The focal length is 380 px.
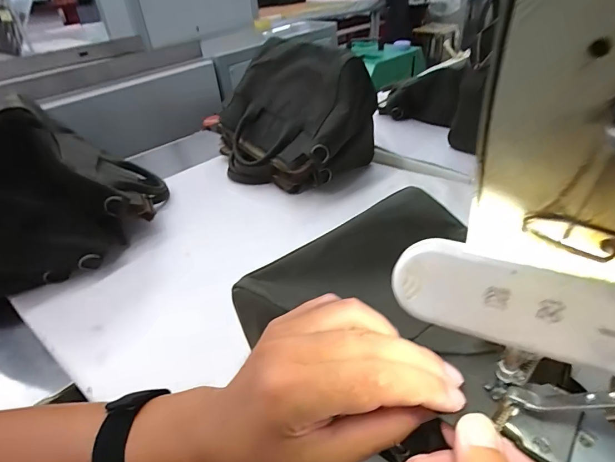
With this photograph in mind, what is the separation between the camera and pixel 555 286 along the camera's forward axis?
10.1 cm

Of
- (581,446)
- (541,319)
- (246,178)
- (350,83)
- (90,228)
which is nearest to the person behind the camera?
(541,319)

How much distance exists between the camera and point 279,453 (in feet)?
0.60

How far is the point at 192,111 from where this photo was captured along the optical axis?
1.23 meters

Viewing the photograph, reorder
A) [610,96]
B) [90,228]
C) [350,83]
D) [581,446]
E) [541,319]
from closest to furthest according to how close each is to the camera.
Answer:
[610,96]
[541,319]
[581,446]
[90,228]
[350,83]

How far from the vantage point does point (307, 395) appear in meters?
0.17

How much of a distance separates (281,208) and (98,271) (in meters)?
0.28

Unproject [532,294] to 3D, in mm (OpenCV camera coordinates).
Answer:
(60, 17, 102)

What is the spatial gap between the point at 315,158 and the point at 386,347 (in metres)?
0.45

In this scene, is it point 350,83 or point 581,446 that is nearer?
point 581,446

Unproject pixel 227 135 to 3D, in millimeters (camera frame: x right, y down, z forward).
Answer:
(-158, -189, 758)

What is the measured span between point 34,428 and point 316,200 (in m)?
0.48

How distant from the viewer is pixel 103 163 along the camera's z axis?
639mm

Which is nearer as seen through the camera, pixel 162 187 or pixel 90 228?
pixel 90 228

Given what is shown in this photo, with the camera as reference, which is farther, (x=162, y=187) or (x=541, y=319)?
(x=162, y=187)

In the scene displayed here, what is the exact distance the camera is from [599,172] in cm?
9.4

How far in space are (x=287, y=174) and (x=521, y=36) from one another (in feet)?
1.82

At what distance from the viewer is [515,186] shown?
11.2cm

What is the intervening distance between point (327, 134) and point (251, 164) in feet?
0.53

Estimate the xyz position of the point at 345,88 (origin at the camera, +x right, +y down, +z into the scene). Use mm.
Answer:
(61, -230, 617)

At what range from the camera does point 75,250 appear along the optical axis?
484mm

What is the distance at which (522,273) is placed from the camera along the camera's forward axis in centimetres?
10.3

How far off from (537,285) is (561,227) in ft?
0.07
